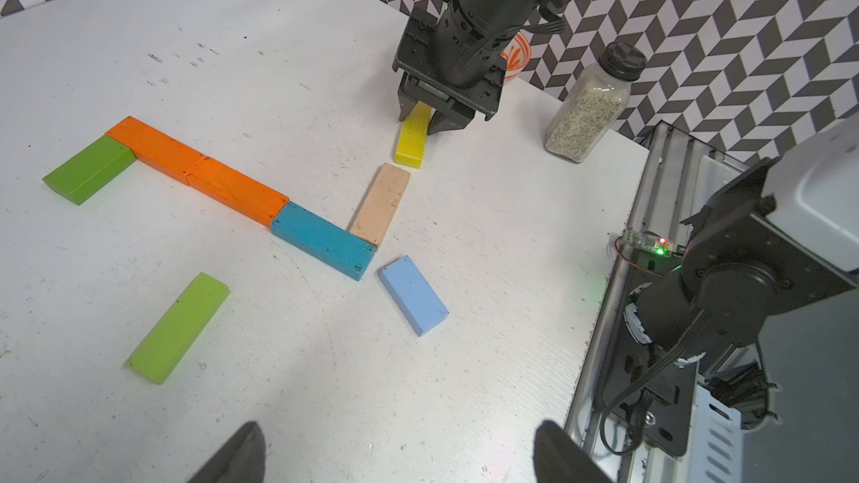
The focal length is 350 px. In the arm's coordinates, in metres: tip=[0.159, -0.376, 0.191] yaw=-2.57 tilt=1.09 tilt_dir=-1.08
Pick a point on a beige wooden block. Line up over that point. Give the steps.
Beige wooden block: at (379, 205)
Going straight down, the gripper lands at: (346, 469)
Offset right in the image ≈ 0.021 m
Offset up in the image ≈ 0.198 m
Image right, in the arm's axes = (cos(yaw), sin(yaw)) = (cos(-2.57), sin(-2.57)) = (-0.841, -0.541)
Image up, in the arm's axes = (-sin(yaw), cos(yaw)) = (0.541, -0.841)
Move = offset right × image right + offset up × image up = 0.021 × (-0.841, -0.541) + 0.198 × (0.541, -0.841) = (0.089, -0.178) m
Target = tip + move = (0.159, -0.376) + (0.089, -0.178) = (0.248, -0.554) m
Distance to move = √(0.089² + (-0.178)²) = 0.199 m
Already lined up (within 0.02 m)? 0.199 ≥ 0.02, so no
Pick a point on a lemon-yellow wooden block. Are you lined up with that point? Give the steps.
Lemon-yellow wooden block: at (412, 145)
Going straight down, the gripper lands at: (346, 469)
Offset right in the image ≈ 0.056 m
Offset up in the image ≈ 0.273 m
Image right, in the arm's axes = (cos(yaw), sin(yaw)) = (cos(-2.57), sin(-2.57)) = (-0.841, -0.541)
Image up, in the arm's axes = (-sin(yaw), cos(yaw)) = (0.541, -0.841)
Move = offset right × image right + offset up × image up = 0.056 × (-0.841, -0.541) + 0.273 × (0.541, -0.841) = (0.101, -0.260) m
Target = tip + move = (0.159, -0.376) + (0.101, -0.260) = (0.260, -0.636) m
Distance to move = √(0.101² + (-0.260)²) = 0.279 m
Lined up (within 0.02 m)? 0.279 ≥ 0.02, so no
